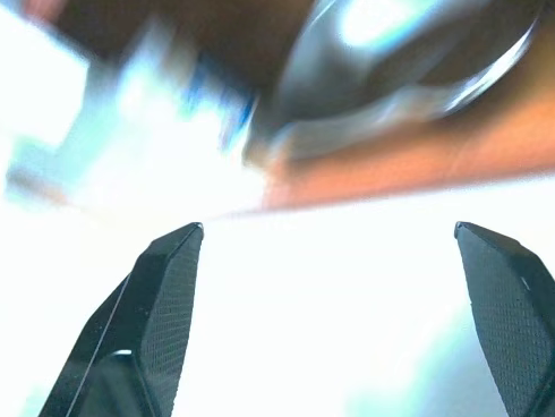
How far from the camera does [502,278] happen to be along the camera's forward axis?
86 millimetres

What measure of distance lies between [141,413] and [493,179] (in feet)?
0.48

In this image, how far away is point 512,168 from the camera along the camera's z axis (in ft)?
0.54

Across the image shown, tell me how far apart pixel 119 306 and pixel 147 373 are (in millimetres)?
13

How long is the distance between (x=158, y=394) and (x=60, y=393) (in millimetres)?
16

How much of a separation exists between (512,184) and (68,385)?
15.5cm

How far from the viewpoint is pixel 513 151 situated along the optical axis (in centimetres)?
16.5

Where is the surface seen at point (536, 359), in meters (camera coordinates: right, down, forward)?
(0.043, 0.025, 0.072)

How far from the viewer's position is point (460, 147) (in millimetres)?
183

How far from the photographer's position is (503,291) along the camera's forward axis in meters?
0.09

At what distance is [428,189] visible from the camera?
0.19 m

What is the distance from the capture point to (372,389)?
0.17 meters

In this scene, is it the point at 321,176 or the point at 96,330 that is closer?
the point at 96,330

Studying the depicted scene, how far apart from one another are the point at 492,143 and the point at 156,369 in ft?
0.50

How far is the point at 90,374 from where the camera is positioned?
0.219 feet

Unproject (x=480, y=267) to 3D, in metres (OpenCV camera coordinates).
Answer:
(0.045, 0.013, 0.097)

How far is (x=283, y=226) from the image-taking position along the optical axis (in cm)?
26.1

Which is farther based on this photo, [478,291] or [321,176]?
[321,176]

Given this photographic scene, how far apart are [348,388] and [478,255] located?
106 millimetres

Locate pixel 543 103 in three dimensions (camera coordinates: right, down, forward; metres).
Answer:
(0.097, -0.038, 0.159)
